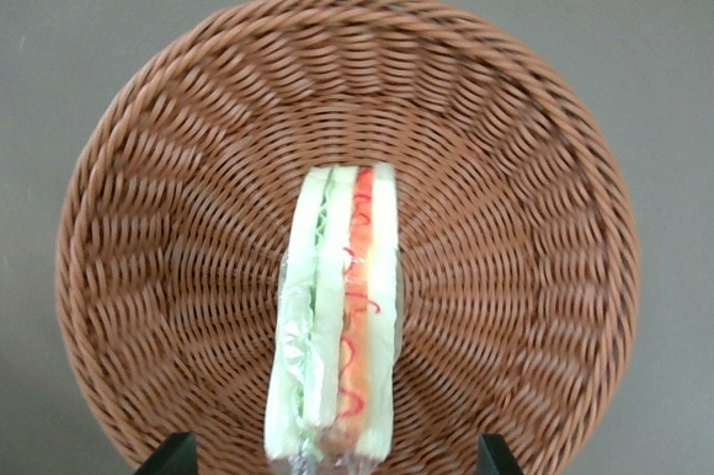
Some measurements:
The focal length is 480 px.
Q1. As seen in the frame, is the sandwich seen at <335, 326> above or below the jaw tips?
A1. Above.

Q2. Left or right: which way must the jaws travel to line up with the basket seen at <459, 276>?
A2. Right.

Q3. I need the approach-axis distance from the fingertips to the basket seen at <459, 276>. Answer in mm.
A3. 122 mm.

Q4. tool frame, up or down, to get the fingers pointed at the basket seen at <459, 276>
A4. Up.

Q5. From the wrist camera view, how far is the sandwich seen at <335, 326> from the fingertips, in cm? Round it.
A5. 4 cm.

